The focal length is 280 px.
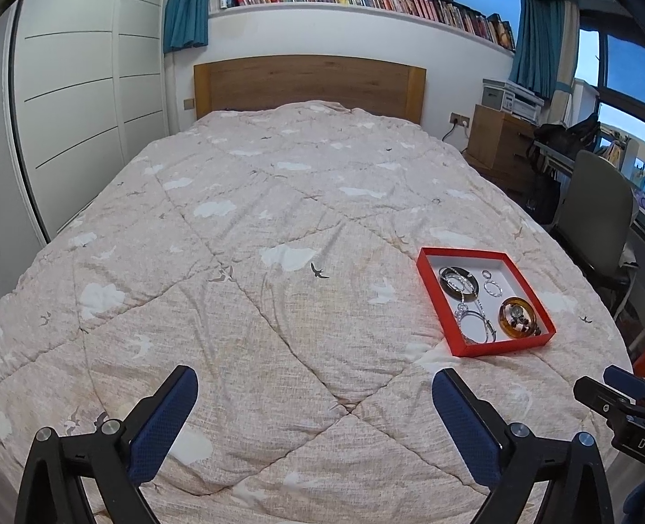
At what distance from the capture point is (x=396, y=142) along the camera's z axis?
3.945ft

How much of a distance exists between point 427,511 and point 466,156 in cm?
212.9

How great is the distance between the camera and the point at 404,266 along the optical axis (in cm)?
47.4

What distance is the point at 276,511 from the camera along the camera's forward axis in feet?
0.615

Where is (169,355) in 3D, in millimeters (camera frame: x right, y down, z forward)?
(-200, 117, 309)

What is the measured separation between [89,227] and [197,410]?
622mm

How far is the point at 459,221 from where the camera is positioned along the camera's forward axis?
0.636 meters

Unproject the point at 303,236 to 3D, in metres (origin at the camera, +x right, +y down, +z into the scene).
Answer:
(-0.034, -0.048, 0.523)

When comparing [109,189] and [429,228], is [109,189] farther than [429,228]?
Yes

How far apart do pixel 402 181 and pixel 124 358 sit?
84.7cm

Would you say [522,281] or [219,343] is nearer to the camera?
[219,343]

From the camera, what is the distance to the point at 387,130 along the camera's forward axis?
130.5cm

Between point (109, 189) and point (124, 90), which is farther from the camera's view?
point (124, 90)

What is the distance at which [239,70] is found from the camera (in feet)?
4.901

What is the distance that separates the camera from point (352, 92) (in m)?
1.613

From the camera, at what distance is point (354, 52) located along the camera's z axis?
4.815 ft

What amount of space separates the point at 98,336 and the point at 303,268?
0.349 metres
